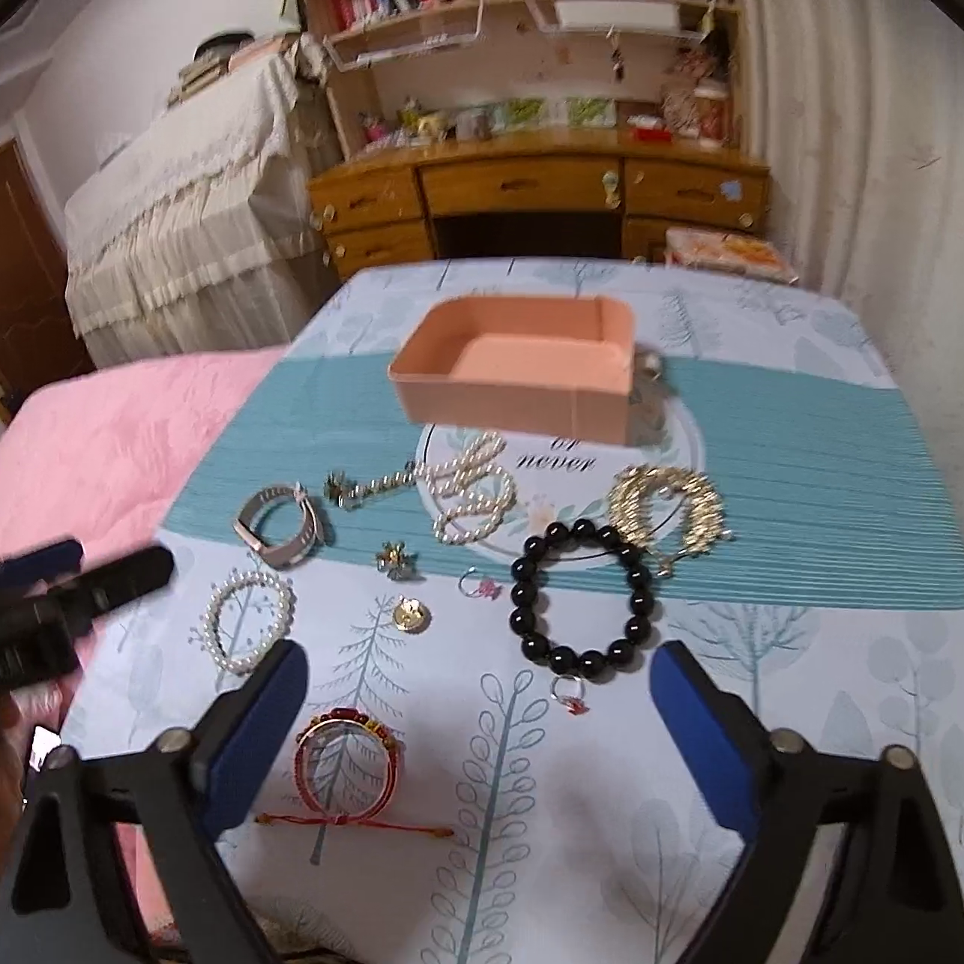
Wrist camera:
(1) What are the coordinates, in cm, of the jewelry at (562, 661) in a camera-centered frame with axes x right, y down, z forward?
Solution: (4.1, 7.2, 21.6)
